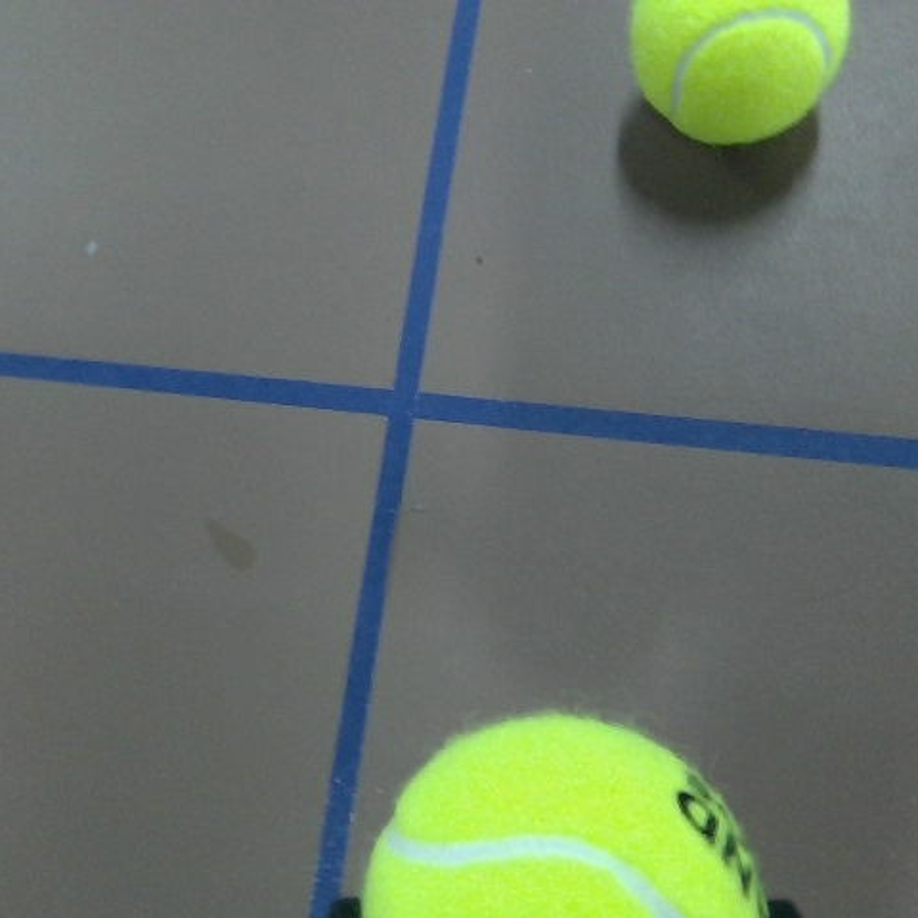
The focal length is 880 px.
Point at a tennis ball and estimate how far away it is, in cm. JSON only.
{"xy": [649, 852], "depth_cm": 13.4}
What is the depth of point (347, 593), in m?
0.358
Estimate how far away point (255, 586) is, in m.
0.368
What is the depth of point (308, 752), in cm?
35.0
